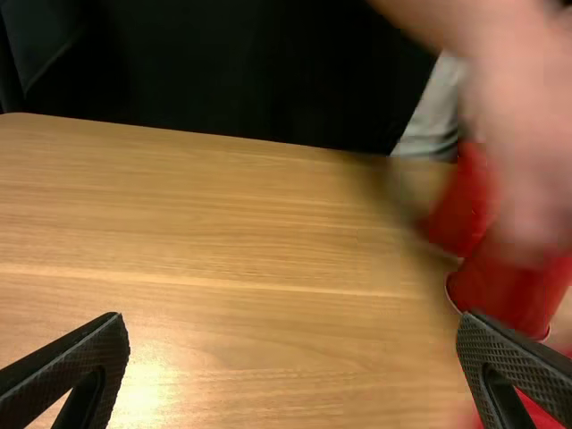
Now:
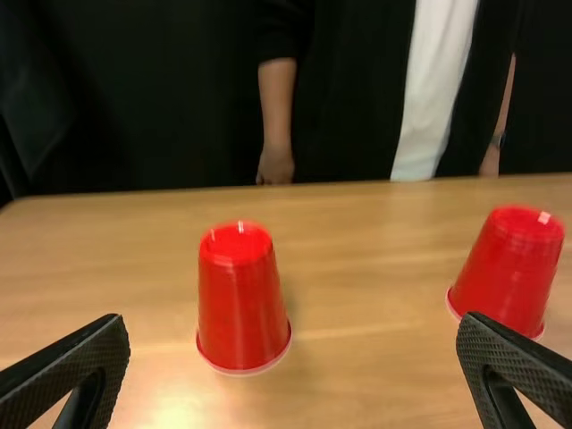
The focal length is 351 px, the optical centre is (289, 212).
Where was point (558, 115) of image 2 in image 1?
out of view
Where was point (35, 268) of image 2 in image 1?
[18, 179]
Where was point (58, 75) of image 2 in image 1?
out of view
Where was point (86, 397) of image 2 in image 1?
on the gripper
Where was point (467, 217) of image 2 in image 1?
hidden
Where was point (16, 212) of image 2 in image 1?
[5, 123]
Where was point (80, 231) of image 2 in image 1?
[73, 152]
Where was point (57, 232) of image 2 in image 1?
[48, 149]
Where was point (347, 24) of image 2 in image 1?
out of view
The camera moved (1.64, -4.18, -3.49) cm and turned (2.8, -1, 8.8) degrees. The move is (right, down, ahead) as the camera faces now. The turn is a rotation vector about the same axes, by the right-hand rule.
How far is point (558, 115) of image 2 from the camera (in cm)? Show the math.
In image 1: out of view, so can't triangulate
Depth ≈ 81.1 cm
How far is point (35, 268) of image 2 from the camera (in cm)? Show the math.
In image 1: (18, 179)
Lens distortion: small
With the camera's turn undone = (18, 179) rotated by (-2.8, 1, -8.8) degrees = (27, 237)
Parallax in y = 237 − 268 = -31 px
Pixels from centre = 237 − 212 = 25 px
Depth = (focal length × move down − pixels from centre × move ahead) ÷ parallax = (351 × (-4.18) − 25 × (-3.49)) ÷ (-31) = (-1467.18 − (-87.25)) ÷ (-31) = -1379.93 ÷ (-31) = 44.5 cm
